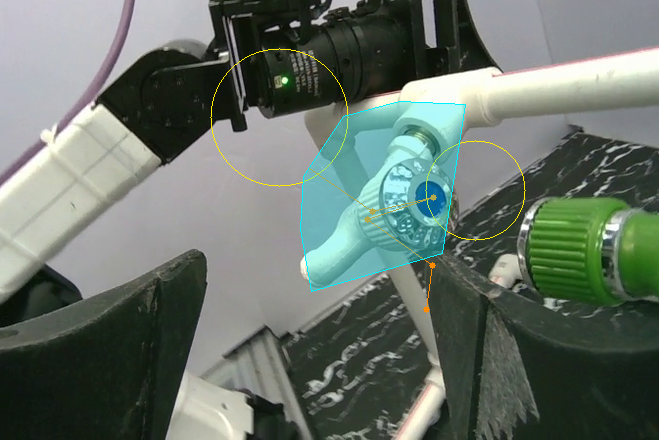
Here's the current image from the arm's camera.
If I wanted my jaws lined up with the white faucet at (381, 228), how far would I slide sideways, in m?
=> right: 0.027 m
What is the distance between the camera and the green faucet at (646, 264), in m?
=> 0.121 m
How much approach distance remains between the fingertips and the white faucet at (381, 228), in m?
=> 0.024 m
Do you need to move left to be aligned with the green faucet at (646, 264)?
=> no
